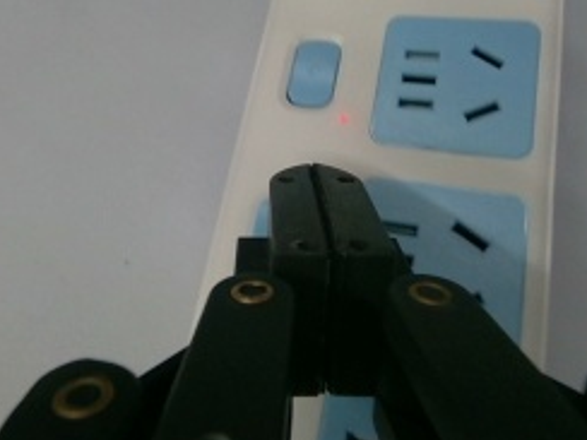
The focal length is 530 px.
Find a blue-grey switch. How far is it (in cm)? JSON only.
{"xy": [316, 73], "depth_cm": 12.7}
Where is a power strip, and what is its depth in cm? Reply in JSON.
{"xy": [419, 25], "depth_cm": 12.4}
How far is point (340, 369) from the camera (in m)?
0.076
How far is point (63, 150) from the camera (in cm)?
17.2
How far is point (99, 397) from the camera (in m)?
0.055
